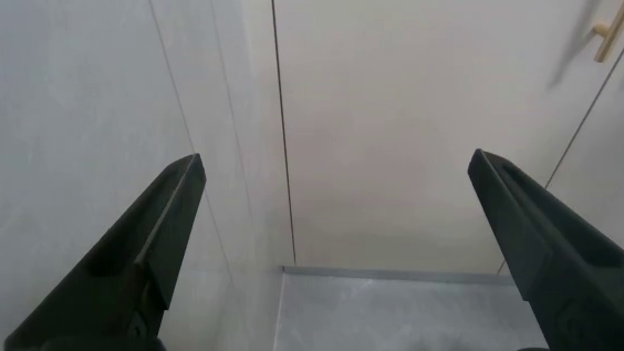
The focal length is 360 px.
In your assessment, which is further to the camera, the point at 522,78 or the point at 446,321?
the point at 446,321

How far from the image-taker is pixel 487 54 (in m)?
0.494

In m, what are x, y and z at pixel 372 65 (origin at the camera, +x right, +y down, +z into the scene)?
(0.085, -0.154, 0.510)

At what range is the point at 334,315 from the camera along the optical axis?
73.5cm

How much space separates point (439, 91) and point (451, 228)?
1.045 feet

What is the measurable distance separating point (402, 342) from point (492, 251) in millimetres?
275

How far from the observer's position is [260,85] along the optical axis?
1.761 ft

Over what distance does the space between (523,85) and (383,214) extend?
0.324 meters

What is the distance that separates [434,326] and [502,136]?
391 mm

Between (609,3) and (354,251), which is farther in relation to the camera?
(354,251)

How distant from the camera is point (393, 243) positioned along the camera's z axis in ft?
2.508

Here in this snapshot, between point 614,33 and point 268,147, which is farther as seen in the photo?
point 268,147

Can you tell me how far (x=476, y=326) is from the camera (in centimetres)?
71.1

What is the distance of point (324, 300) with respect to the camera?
2.480 feet

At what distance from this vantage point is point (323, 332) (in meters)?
0.714

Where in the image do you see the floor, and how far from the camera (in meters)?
(403, 320), 0.724 meters

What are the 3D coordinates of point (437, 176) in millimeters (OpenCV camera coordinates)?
(222, 2, 638)

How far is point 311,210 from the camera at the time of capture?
70.5 cm
